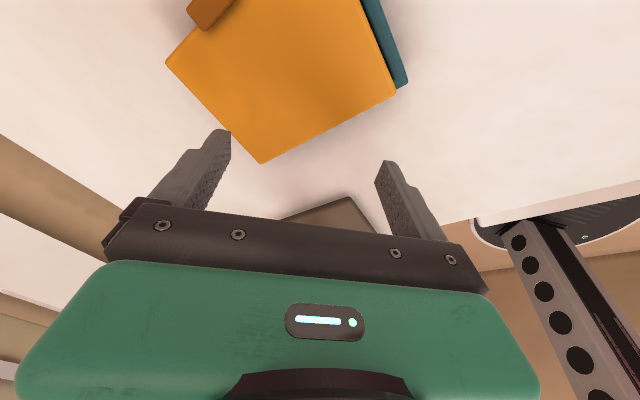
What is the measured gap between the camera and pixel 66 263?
32.9 centimetres

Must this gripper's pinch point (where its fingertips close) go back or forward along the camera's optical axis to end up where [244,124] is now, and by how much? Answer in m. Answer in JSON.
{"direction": "forward", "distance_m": 0.020}

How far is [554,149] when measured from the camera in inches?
8.27

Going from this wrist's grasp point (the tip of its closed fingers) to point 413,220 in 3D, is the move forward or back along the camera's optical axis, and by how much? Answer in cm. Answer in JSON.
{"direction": "back", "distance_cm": 4.5}

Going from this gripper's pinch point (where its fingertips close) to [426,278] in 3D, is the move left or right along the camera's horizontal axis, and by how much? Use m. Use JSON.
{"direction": "right", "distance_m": 0.041}

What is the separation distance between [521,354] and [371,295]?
40mm

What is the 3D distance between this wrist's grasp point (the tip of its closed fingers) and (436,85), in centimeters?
12.0

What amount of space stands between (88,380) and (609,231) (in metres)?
1.47

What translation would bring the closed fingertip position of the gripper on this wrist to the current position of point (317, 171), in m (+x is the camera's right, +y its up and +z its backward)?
(0.005, 0.004, -0.104)

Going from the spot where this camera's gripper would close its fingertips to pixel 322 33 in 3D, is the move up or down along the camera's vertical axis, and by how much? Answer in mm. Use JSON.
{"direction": "up", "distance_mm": 65}

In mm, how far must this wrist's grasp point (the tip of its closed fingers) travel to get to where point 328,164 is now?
97

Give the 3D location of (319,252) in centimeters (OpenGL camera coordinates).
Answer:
(0.0, -1.6, -7.2)

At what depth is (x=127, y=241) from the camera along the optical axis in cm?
6.1

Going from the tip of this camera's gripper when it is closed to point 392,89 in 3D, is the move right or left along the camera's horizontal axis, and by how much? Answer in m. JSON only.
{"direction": "right", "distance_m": 0.053}

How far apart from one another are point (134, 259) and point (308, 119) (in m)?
0.14

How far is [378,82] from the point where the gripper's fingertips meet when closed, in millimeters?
64

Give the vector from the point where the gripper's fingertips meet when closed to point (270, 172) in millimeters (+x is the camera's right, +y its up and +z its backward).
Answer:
(-50, 4, -115)

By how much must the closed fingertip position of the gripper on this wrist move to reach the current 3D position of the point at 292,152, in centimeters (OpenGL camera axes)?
(-2.1, 2.2, -9.1)

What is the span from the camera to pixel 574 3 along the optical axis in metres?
0.14

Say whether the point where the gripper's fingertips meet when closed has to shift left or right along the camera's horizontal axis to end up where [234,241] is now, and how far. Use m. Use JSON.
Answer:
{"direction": "left", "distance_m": 0.017}
